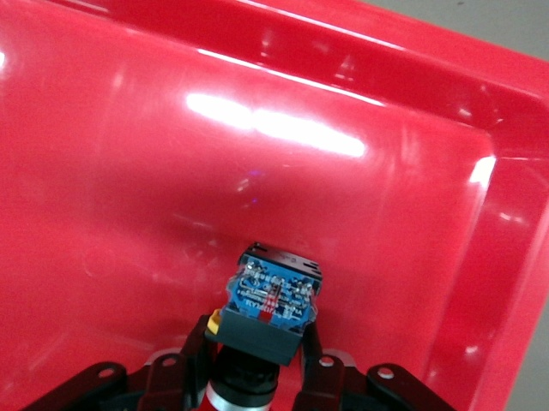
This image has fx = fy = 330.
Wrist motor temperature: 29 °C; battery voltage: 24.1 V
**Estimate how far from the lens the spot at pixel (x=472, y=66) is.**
123 millimeters

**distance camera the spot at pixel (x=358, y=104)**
152 millimeters

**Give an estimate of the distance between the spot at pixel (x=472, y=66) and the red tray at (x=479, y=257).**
89 millimeters

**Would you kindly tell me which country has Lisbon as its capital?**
Lisbon is the capital of Portugal.

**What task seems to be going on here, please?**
Picking up a small object

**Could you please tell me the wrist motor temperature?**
The wrist motor temperature is 29 °C.

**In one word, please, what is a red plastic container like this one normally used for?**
Storage

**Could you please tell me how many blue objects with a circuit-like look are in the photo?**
There is one blue object with a circuit-like look.

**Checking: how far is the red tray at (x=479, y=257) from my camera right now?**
160 millimeters

